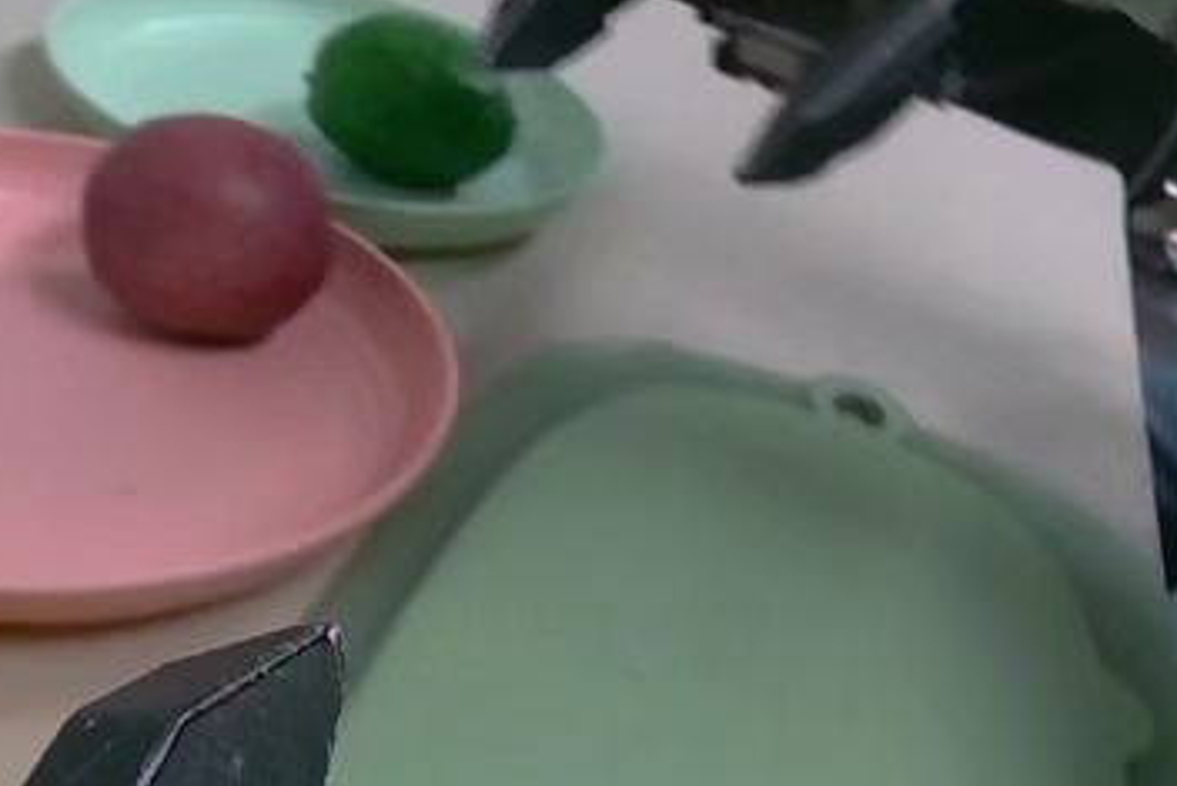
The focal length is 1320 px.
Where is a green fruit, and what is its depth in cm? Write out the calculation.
Position in the image: (409, 98)
Edge pixels: (350, 25), (466, 176)
Size in the image = sqrt((466 - 350)^2 + (176 - 25)^2) = 190 px
Physical size: about 6.0 cm
Depth = focal length * physical size / size in the image = 1320 * 6.0 / 190 = 41.7 cm
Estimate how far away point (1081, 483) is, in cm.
43.1
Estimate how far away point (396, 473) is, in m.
0.30
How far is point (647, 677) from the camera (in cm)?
29.8
